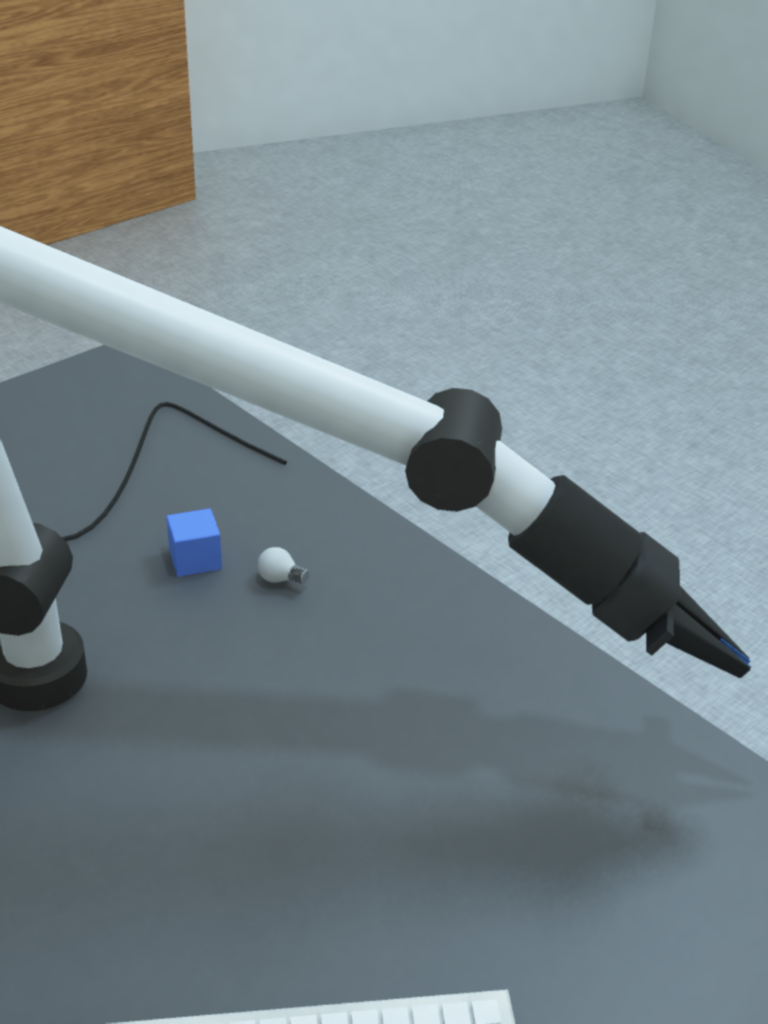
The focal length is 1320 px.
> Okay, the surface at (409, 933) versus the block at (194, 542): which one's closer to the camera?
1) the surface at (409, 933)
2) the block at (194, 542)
1
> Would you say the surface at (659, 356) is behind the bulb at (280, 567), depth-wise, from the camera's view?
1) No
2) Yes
2
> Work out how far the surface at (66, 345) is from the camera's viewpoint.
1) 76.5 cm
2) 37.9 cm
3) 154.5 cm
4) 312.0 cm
4
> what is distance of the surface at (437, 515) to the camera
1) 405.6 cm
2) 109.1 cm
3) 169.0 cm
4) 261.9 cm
4
